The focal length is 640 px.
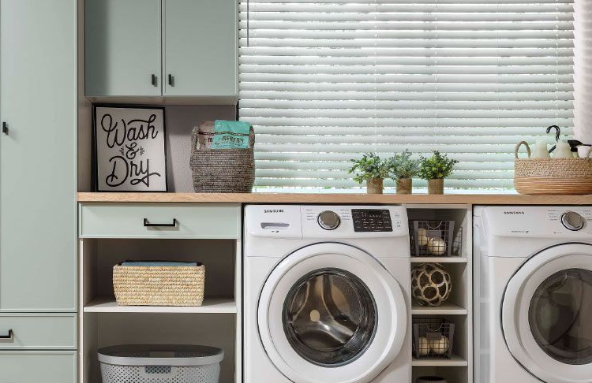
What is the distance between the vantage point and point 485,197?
2430 mm

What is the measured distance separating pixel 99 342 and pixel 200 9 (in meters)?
1.49

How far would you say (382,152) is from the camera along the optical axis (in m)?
3.01

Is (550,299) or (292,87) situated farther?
(292,87)

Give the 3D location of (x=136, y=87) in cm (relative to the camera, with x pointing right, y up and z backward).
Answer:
(-64, 42, -261)

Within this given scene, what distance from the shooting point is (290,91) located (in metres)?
3.00

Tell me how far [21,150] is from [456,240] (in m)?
1.71

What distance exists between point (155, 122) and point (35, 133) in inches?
23.6

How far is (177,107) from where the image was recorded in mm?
2916

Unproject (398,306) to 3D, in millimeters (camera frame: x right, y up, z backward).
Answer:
(357, -405, -2241)

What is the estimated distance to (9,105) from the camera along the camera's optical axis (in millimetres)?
2412

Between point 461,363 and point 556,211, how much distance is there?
67cm

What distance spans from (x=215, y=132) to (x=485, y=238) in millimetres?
1122

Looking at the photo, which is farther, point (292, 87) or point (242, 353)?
point (292, 87)

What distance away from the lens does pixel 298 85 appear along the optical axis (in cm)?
300

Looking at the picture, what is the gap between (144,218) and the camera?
94.9 inches

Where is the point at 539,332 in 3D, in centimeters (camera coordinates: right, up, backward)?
(88, -51, -231)

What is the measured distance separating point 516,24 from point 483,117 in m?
0.47

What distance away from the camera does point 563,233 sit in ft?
7.60

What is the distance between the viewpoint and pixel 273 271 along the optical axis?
226 centimetres

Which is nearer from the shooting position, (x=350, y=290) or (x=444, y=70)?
(x=350, y=290)
